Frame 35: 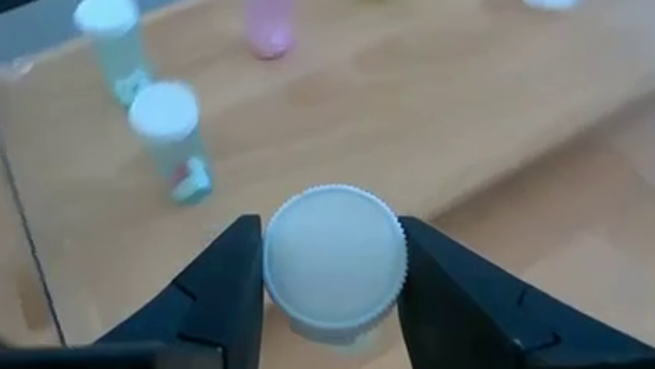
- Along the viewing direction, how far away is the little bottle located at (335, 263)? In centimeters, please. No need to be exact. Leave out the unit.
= 10
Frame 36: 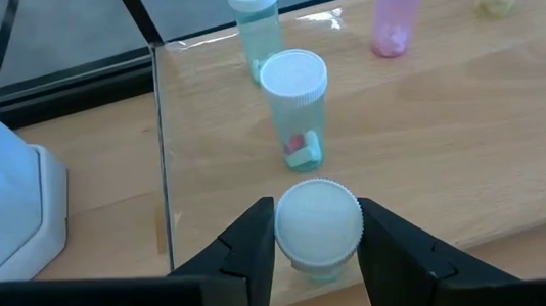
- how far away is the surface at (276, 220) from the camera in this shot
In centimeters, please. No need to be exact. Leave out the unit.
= 10
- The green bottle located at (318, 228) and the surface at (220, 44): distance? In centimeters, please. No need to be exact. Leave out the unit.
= 18
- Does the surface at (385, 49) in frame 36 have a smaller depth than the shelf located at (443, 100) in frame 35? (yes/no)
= Yes.
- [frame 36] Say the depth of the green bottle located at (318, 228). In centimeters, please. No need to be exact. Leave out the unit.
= 10
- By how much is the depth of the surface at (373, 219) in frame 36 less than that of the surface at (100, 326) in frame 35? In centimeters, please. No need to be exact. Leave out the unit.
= 14
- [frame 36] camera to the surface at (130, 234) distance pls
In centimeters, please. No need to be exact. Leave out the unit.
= 22
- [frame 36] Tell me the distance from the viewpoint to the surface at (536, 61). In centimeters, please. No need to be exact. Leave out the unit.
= 19
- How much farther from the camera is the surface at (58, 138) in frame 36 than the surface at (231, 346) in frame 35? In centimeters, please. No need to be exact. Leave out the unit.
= 20
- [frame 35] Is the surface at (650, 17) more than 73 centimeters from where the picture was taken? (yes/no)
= No.
